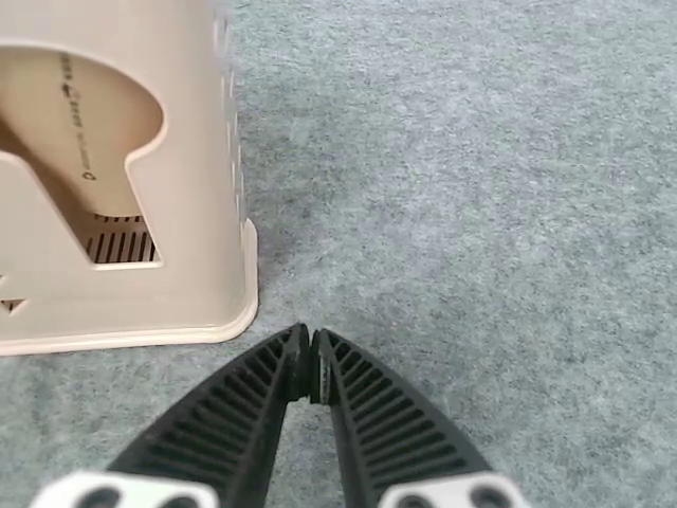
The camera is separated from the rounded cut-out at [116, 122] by 11cm.
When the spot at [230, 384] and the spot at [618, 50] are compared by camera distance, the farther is the spot at [618, 50].
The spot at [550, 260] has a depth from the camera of 22cm.
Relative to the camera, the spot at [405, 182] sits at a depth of 24cm.
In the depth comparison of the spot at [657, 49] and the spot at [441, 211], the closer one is the spot at [441, 211].
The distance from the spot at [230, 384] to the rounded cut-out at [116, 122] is 7cm.
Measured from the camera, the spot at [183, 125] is 12cm away.
